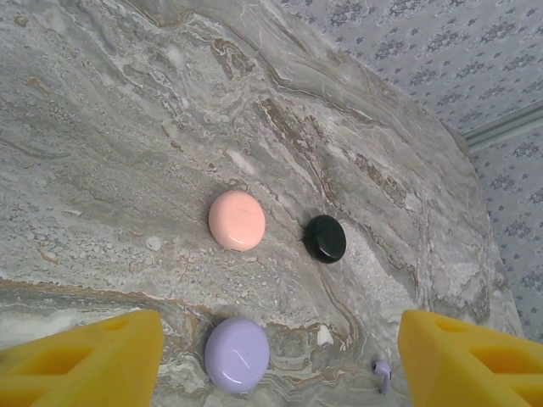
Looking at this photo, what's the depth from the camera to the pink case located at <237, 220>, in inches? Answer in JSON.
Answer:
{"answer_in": 10.2}
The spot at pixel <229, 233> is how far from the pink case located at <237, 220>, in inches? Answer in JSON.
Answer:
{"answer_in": 0.5}
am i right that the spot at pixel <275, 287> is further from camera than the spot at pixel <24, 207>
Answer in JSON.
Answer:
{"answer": true}
